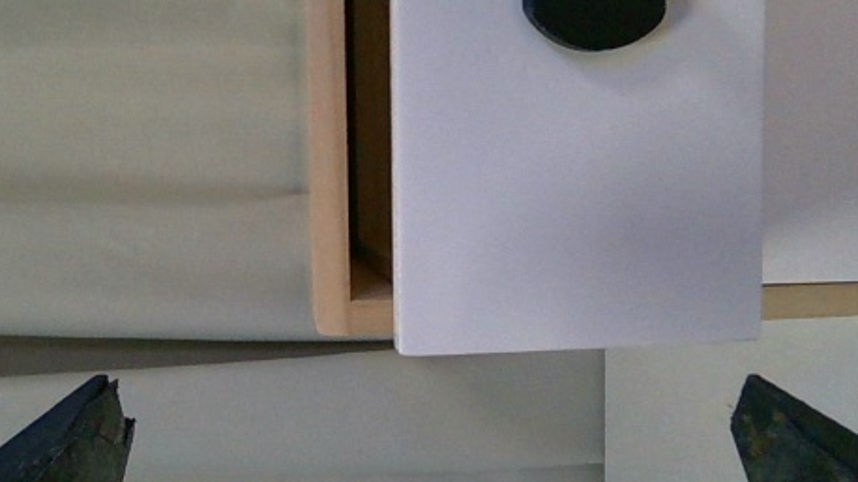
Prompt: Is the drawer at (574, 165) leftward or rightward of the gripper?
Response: The answer is right.

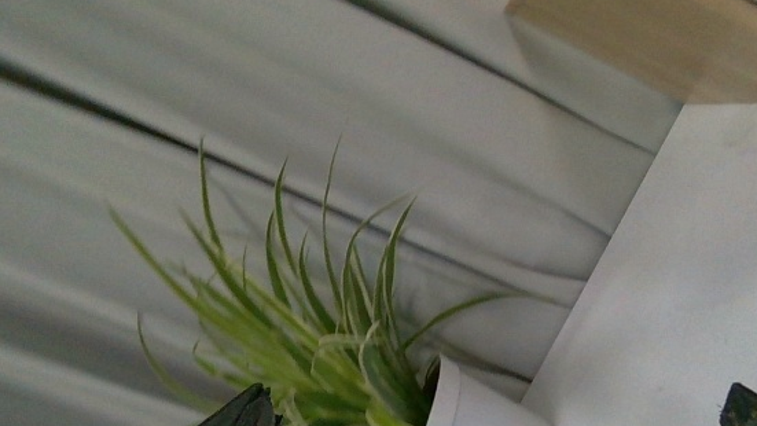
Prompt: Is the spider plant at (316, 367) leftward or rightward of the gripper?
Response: The answer is left.

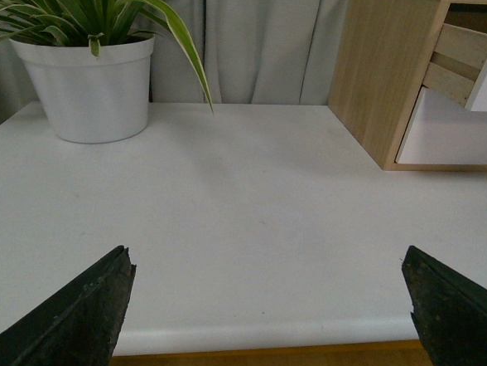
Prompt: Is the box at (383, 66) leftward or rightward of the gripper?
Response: The answer is right.

